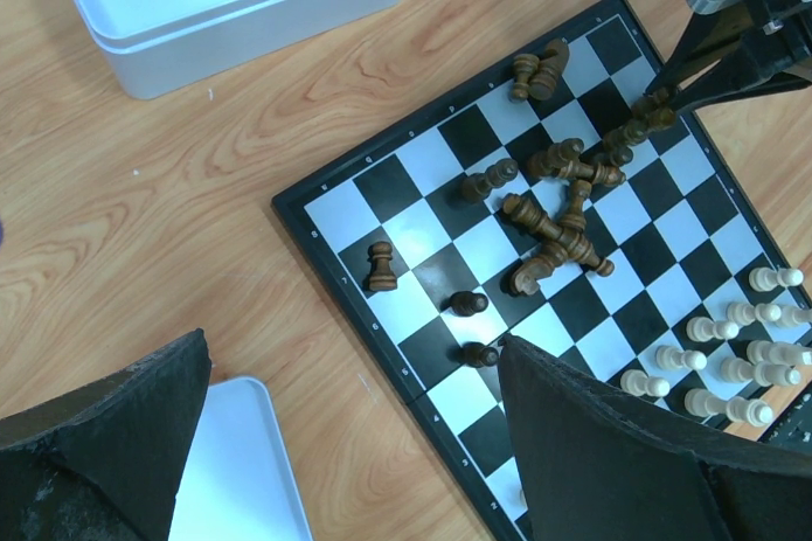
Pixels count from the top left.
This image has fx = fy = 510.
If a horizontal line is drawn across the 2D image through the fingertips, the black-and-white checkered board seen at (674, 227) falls above it.
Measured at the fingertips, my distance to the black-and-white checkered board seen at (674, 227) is 28.8cm.
